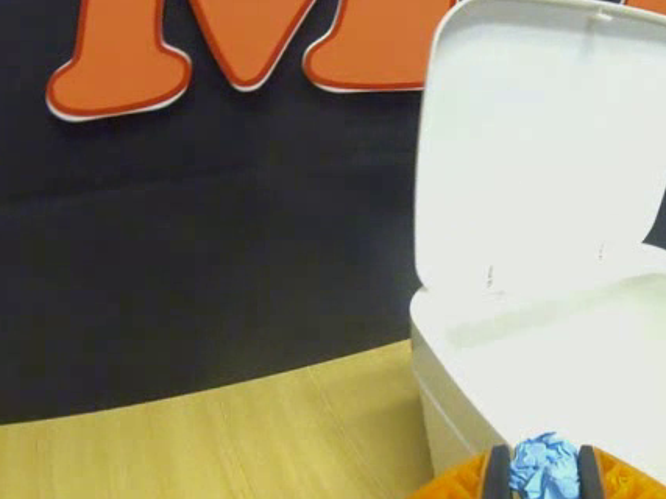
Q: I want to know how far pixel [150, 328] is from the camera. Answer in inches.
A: 11.6 inches.
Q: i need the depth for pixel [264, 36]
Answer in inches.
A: 8.1 inches.
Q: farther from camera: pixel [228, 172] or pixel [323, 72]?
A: Pixel [228, 172].
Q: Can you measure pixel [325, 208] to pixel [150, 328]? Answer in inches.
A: 5.4 inches.
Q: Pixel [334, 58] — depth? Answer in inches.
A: 8.7 inches.
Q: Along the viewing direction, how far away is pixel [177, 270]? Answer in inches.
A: 11.0 inches.
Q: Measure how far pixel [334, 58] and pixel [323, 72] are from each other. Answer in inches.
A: 0.4 inches.
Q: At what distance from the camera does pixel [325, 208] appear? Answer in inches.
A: 11.2 inches.
